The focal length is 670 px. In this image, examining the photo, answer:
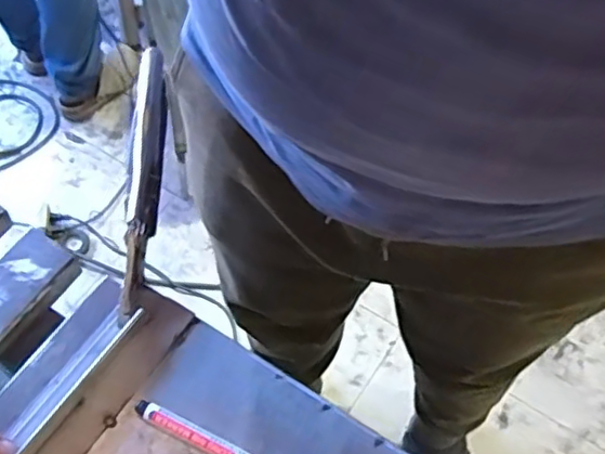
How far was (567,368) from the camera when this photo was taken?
139.9 cm

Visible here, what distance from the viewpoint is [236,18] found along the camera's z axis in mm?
353

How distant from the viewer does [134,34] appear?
1754mm

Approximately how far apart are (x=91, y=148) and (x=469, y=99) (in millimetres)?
1439

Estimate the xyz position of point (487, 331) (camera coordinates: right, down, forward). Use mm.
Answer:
(192, 114, 754)

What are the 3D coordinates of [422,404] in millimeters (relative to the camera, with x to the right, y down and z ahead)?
(195, 302, 1158)

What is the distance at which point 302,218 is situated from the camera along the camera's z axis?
0.570 metres

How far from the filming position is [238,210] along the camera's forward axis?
0.632 metres

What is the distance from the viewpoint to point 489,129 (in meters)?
0.323

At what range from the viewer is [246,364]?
44.3 cm

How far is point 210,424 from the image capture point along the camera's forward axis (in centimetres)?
41.9

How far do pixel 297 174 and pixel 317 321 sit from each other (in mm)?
368

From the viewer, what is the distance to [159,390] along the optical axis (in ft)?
1.407

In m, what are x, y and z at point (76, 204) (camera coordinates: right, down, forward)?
(-0.531, -0.052, 1.512)
